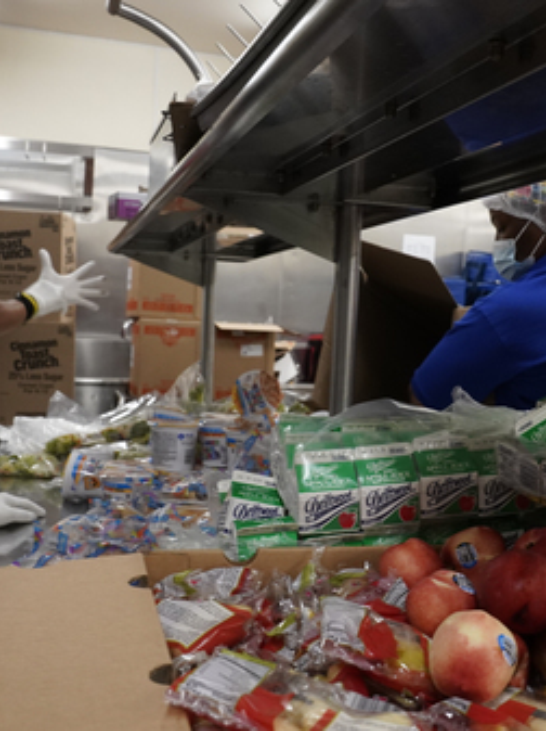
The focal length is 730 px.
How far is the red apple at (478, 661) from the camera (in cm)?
81.6
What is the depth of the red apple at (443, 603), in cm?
93.8
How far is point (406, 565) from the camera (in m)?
1.063
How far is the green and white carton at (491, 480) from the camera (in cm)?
126.0
